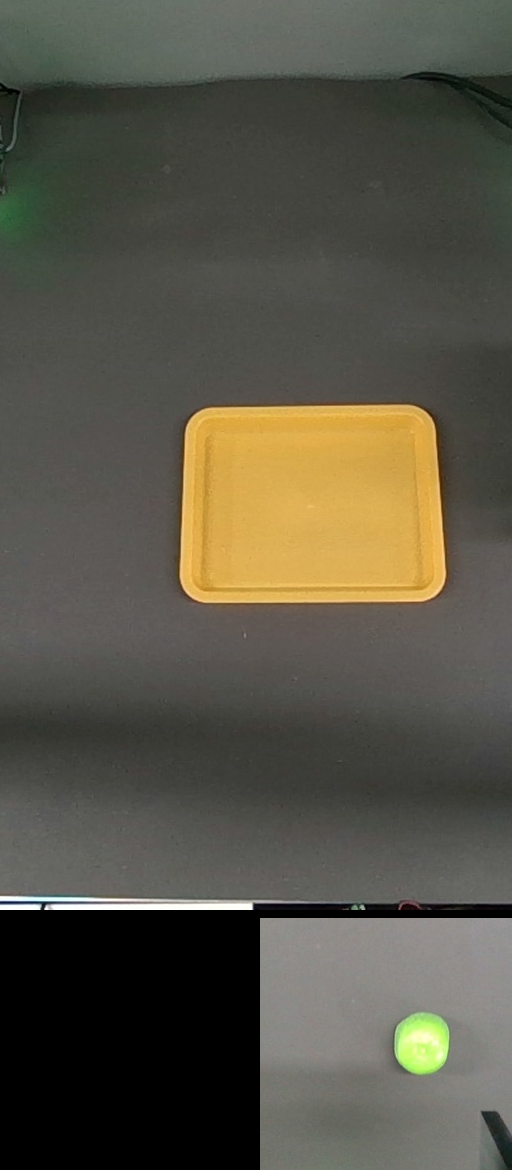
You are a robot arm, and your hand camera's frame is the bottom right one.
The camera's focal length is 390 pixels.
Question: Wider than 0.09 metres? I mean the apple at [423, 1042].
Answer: No

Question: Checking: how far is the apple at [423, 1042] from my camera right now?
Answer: 459 millimetres

